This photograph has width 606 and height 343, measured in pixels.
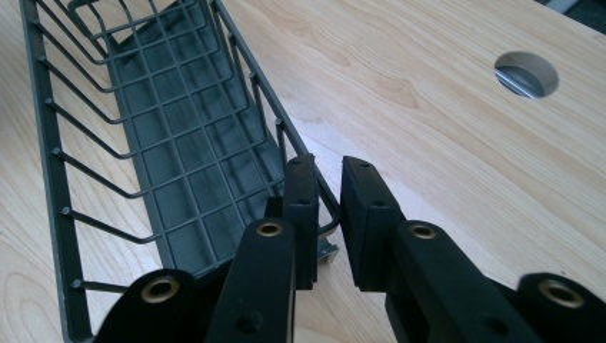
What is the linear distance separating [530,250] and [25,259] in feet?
1.076

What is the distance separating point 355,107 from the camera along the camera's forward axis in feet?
0.800

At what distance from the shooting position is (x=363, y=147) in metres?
0.229

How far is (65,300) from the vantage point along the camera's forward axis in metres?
0.080

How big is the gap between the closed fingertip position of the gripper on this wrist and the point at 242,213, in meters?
0.092

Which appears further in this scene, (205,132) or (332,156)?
(332,156)

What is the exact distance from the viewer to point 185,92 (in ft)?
0.747

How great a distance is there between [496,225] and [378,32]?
186 mm

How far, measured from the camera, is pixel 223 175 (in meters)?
0.194

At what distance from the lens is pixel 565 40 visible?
266 millimetres

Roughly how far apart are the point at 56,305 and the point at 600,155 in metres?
0.379

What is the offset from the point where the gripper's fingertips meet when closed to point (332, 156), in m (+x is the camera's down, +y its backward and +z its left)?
(-0.017, -0.114, -0.013)

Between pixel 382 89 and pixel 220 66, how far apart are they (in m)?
0.128

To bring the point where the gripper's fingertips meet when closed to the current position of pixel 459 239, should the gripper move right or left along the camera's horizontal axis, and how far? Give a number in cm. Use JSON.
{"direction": "right", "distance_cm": 9.2}

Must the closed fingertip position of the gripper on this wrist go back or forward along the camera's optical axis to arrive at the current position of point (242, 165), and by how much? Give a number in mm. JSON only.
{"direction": "forward", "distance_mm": 91}

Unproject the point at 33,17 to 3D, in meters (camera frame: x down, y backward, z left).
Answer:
(-0.071, -0.143, 0.124)

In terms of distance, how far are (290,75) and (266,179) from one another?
106 millimetres

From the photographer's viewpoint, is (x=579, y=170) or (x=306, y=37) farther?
(x=306, y=37)

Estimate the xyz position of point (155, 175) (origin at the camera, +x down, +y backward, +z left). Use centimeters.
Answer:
(0.3, -21.1, 10.0)

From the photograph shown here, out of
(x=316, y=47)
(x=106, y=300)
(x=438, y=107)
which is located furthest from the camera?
(x=316, y=47)

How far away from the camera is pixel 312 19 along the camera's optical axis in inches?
11.23

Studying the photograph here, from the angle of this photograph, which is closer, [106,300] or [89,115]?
[106,300]

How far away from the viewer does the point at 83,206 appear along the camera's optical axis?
0.713 ft

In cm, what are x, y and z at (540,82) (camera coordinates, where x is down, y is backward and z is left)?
(-7.5, -26.1, -20.2)

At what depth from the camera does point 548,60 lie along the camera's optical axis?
10.15 inches

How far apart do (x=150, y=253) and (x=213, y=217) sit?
52 millimetres

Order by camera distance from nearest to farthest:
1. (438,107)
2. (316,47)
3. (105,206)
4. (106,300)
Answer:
(106,300), (105,206), (438,107), (316,47)
